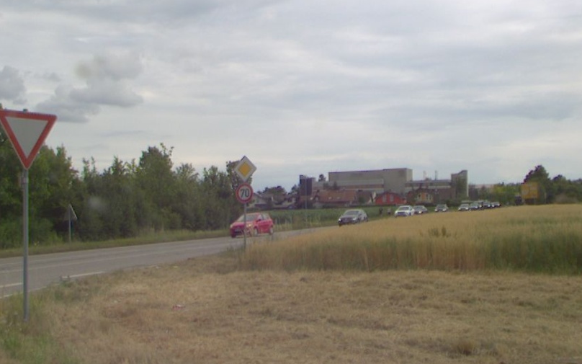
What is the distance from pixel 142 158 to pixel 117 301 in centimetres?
5668

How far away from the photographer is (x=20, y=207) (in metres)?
42.8

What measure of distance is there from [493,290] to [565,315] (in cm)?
268

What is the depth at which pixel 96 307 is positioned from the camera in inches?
432

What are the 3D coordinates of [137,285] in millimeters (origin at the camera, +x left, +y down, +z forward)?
(3095, 1995, 14052)

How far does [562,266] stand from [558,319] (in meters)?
6.26

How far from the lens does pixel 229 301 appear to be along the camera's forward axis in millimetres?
11516

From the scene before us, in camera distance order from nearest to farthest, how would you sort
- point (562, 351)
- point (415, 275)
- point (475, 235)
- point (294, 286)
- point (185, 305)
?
point (562, 351), point (185, 305), point (294, 286), point (415, 275), point (475, 235)

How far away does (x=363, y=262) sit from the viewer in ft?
57.6

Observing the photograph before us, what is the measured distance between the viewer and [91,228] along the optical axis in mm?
45489

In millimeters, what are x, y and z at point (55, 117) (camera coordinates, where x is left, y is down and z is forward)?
(3171, -824, 9439)

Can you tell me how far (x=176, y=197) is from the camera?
59.4 metres

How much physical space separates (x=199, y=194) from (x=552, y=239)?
48675 millimetres

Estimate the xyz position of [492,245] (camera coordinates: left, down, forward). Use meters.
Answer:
(-4.61, 1.41, 16.42)

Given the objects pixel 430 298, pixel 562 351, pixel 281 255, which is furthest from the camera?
pixel 281 255

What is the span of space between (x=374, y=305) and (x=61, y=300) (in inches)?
202

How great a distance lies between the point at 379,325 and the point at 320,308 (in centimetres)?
151

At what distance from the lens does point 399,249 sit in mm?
17364

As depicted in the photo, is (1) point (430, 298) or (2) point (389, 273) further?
(2) point (389, 273)

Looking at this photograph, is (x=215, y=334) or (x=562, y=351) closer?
(x=562, y=351)

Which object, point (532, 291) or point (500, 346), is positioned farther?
point (532, 291)

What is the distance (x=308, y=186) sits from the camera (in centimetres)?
6665

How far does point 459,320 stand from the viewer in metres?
10.1
